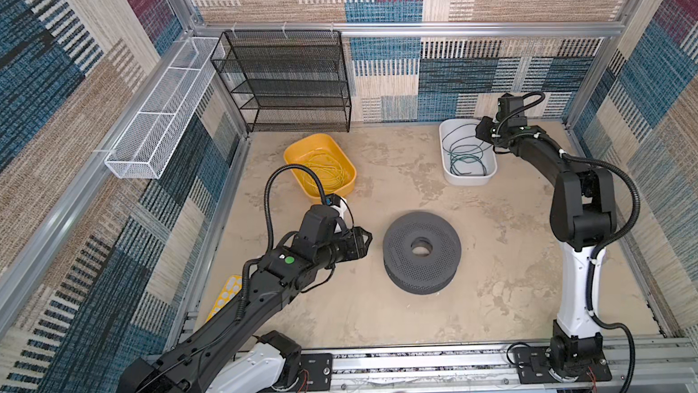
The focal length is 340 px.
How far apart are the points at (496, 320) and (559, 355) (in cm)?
16.5
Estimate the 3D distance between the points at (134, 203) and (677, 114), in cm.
125.1
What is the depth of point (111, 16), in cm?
69.5
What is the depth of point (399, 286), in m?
0.860
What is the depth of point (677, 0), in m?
0.803
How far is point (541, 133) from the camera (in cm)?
76.5
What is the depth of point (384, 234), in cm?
88.6
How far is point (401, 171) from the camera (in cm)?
109.8
